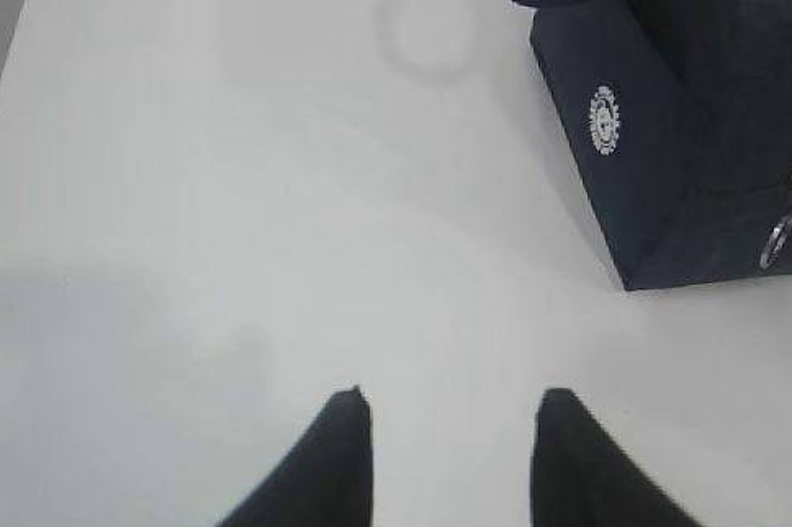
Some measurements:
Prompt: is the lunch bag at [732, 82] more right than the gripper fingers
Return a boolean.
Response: true

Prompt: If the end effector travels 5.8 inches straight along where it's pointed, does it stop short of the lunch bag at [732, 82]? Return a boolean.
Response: true

